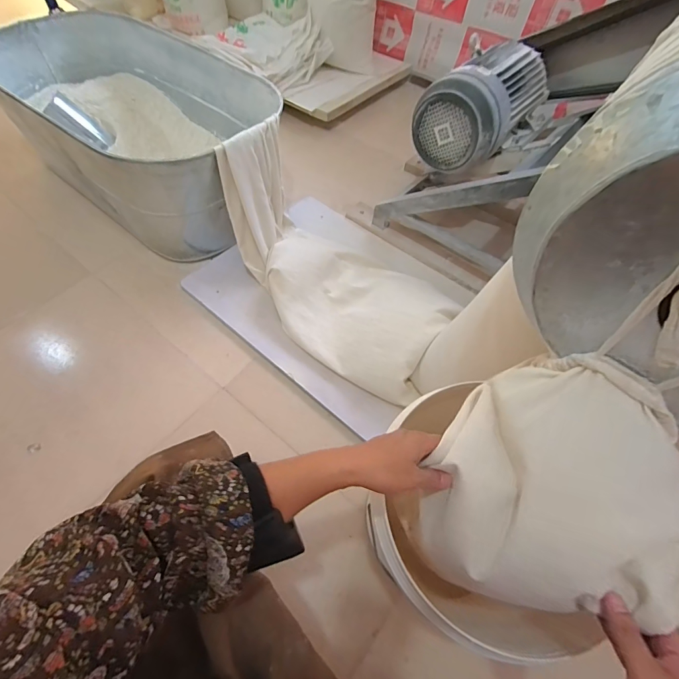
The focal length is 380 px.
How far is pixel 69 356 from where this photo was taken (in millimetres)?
978

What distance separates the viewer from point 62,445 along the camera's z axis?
857mm

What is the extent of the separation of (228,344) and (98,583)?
2.690 ft

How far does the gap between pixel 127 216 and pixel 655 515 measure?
130.9cm

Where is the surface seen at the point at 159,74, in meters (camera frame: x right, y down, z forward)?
(-0.712, -1.044, 1.429)

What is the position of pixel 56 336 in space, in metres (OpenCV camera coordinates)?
(-0.789, -0.009, 0.999)

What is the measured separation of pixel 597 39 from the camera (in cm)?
111.5

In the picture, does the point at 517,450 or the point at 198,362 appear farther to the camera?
the point at 198,362

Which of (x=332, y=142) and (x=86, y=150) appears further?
(x=332, y=142)

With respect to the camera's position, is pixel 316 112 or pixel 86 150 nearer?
pixel 86 150

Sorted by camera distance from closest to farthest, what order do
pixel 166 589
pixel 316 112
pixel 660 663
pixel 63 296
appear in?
1. pixel 166 589
2. pixel 660 663
3. pixel 63 296
4. pixel 316 112

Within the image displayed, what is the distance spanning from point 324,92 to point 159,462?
183.7 centimetres

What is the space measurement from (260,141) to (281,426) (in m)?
0.75

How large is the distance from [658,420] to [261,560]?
418 mm

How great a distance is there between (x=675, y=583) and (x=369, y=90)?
194.6 centimetres

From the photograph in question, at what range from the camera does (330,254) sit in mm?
1145

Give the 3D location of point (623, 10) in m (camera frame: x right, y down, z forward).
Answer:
(0.746, -0.872, 1.037)

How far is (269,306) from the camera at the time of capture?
1077 millimetres

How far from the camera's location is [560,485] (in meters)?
0.38

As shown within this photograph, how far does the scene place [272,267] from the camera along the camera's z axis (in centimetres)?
106.2

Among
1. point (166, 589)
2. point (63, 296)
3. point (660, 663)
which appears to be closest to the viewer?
point (166, 589)

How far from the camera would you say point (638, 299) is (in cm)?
35.2

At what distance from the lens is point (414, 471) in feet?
1.25
